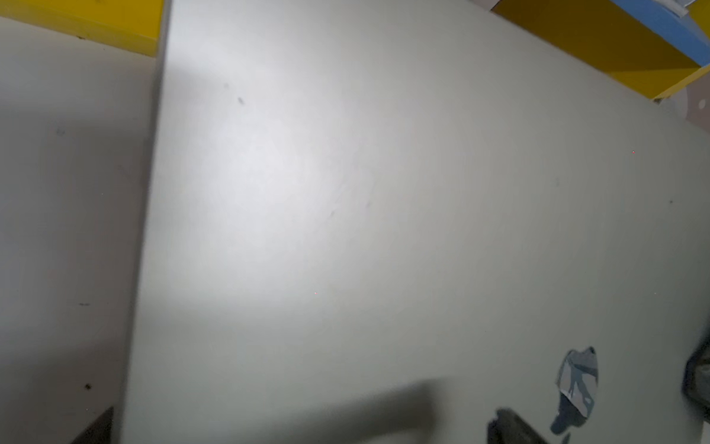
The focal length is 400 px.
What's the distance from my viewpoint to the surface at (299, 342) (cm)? 8.4 cm
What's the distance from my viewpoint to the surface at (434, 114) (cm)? 9.9 cm
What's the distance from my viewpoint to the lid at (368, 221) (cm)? 9.1 cm
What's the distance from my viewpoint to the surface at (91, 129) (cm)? 16.8 cm
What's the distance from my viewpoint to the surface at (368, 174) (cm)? 8.9 cm
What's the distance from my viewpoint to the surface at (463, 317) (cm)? 11.3 cm
